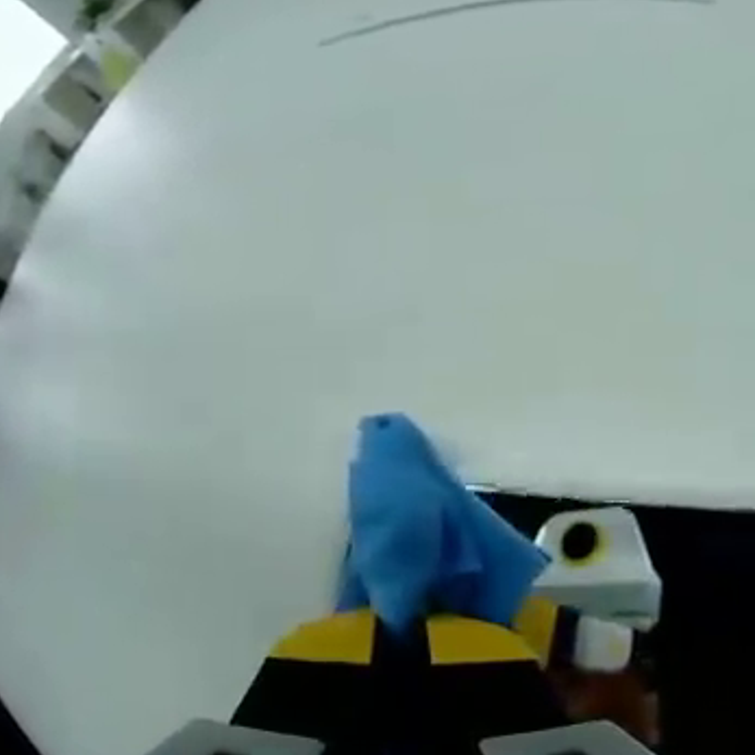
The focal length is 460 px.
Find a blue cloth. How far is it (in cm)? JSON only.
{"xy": [431, 549], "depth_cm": 10.3}
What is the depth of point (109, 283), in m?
0.283
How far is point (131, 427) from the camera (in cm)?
22.0
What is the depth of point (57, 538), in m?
0.230
